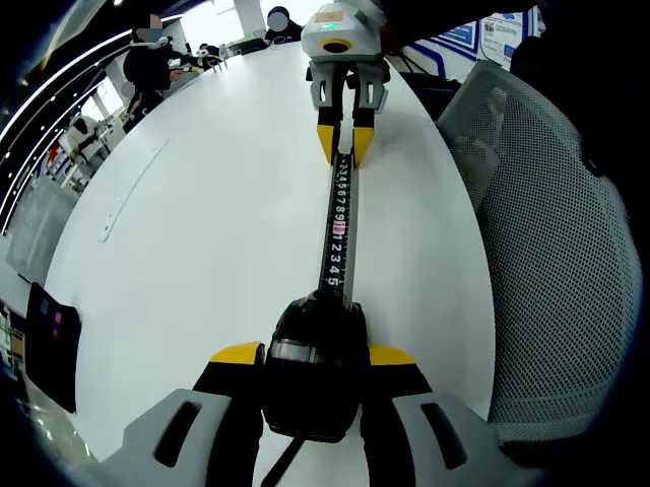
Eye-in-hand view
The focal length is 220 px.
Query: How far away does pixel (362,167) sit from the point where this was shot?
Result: About 24.6 cm
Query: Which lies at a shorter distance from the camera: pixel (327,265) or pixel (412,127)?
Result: Pixel (327,265)
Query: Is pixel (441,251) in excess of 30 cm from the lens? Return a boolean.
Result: False
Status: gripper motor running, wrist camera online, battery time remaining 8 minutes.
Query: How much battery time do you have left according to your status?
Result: 8 minutes.
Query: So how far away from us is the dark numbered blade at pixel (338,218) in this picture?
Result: About 21.0 cm
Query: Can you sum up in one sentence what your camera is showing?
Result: A gripper with yellow-tipped fingers holds a black tape measure over a white table, while another gripper across from it holds the far end of the extended dark tape, with a grey mesh chair at the right and people in the background.
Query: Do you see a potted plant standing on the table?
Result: No, there isn't one.
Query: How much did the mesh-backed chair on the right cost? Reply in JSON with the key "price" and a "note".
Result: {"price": null, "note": "I can't tell what the chair cost from a photo."}
